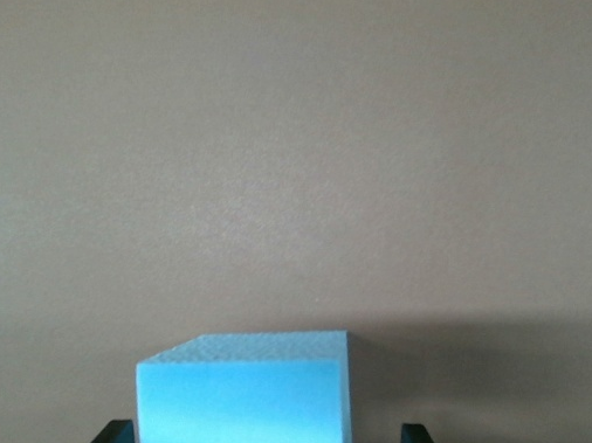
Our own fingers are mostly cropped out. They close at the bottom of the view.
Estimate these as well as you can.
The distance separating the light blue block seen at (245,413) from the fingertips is 5.2 centimetres.
